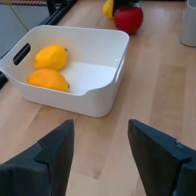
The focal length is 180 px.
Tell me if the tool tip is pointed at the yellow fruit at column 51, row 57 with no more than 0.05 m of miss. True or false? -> false
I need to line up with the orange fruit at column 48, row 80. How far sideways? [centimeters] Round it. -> Measured sideways from the fingers, the position of the orange fruit at column 48, row 80 is 7 cm to the left.
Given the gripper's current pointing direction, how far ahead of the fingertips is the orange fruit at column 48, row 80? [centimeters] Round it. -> The forward distance from the fingertips along the gripper's pointing direction to the orange fruit at column 48, row 80 is 19 cm.
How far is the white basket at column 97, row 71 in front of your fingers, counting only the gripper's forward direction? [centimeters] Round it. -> The approach depth from the fingertips to the white basket at column 97, row 71 is about 26 cm.
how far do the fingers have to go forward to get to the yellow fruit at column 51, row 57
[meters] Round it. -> In the gripper's forward direction, the gap from the tips to the yellow fruit at column 51, row 57 measures 0.25 m.
